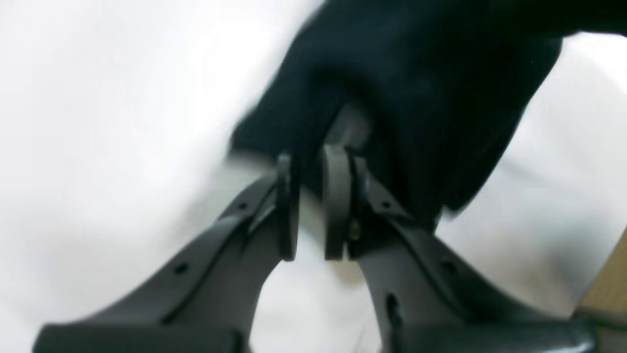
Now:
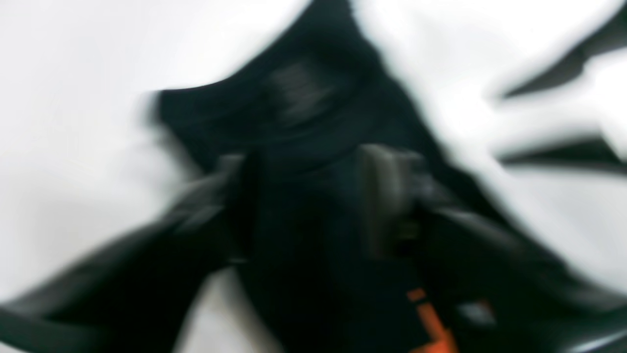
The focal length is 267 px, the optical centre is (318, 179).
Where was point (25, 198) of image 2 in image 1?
[58, 126]
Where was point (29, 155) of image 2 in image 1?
[63, 92]
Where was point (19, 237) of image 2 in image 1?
[52, 157]
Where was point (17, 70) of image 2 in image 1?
[55, 26]
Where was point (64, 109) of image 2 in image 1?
[93, 55]
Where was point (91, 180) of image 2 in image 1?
[115, 110]
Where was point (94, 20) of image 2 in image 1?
out of view
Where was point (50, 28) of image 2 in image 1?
out of view
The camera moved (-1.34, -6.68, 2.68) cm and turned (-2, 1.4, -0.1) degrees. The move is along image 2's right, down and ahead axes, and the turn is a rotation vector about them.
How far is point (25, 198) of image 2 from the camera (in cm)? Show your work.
Same point in image 1: (58, 126)
Lens distortion: too large to triangulate
Depth ≈ 18.8 cm
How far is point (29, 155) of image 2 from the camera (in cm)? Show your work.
Same point in image 1: (63, 92)
Lens distortion: too large to triangulate
Depth ≈ 19.5 cm
